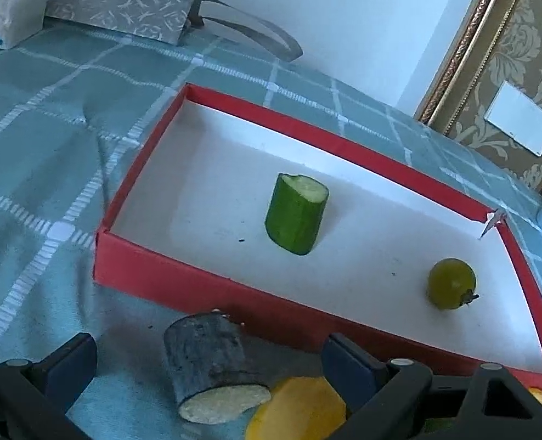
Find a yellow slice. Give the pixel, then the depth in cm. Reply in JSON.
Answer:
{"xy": [297, 419], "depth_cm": 14.4}

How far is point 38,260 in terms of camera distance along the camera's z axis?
0.17m

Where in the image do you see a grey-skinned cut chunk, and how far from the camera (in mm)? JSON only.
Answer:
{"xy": [215, 372], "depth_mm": 134}

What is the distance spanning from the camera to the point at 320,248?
10.42 inches

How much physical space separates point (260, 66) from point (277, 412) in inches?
18.33

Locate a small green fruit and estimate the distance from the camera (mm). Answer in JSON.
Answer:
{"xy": [452, 285], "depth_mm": 257}

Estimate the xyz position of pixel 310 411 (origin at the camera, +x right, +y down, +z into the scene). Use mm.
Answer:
(17, 74, 147)

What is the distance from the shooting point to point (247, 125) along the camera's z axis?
323mm

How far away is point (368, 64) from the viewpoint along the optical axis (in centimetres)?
75.2

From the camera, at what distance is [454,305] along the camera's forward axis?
0.26m

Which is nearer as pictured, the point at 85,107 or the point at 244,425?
the point at 244,425

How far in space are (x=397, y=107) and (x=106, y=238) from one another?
743 millimetres

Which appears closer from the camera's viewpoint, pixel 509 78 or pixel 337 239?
pixel 337 239

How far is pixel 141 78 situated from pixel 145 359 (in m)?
0.29

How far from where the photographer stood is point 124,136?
0.910 ft

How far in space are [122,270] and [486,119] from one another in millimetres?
760

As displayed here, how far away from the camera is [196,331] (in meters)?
0.15

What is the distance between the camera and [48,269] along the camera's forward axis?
6.74 inches

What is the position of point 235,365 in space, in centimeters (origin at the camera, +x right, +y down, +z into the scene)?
(-1.2, 5.1, 13.8)

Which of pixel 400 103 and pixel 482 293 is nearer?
pixel 482 293
